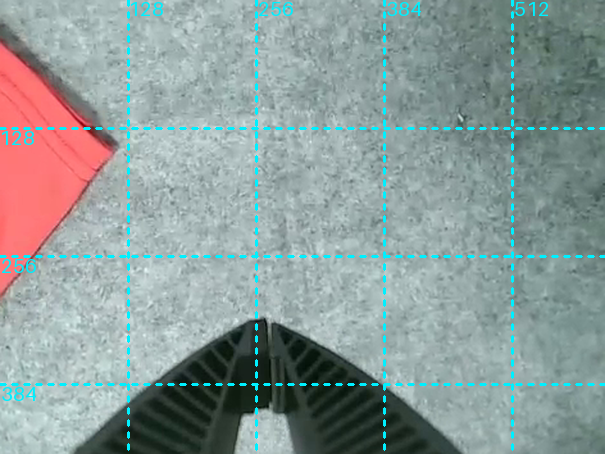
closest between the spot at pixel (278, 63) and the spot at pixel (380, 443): spot at pixel (380, 443)
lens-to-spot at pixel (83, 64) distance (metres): 0.27
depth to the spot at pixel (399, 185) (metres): 0.25
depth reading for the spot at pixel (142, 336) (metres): 0.28
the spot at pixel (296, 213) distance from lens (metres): 0.26
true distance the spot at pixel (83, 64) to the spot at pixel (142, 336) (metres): 0.13
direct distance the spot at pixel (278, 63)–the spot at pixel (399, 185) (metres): 0.08
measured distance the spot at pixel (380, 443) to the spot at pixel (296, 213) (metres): 0.18
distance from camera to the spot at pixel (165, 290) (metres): 0.27
